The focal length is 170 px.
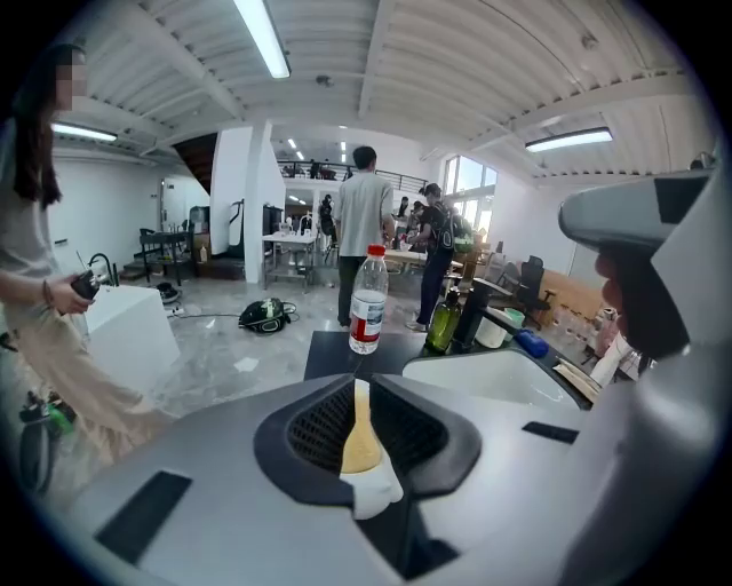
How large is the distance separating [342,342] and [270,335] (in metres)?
1.564

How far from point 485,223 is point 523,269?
104.45 inches

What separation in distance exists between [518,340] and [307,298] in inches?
100.89

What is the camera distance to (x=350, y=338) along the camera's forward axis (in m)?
0.387

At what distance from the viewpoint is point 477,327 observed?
42.7 cm

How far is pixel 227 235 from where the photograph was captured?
292.4 cm

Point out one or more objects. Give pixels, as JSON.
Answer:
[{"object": "soap", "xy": [360, 441]}]

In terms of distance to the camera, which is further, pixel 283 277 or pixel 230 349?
pixel 283 277

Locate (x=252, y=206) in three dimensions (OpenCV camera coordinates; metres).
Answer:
(-1.811, -1.360, 2.357)

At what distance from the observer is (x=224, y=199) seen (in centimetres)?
259.8

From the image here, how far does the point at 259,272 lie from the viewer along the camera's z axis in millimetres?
2833

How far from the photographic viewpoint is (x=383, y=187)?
1281 millimetres

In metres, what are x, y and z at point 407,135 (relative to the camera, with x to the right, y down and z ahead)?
(0.731, -2.595, 2.276)

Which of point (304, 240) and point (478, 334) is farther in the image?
point (304, 240)

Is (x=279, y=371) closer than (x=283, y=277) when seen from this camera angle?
Yes

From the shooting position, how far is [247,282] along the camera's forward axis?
2.834 metres

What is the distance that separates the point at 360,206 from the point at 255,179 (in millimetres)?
2195

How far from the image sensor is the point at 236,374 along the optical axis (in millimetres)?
1098
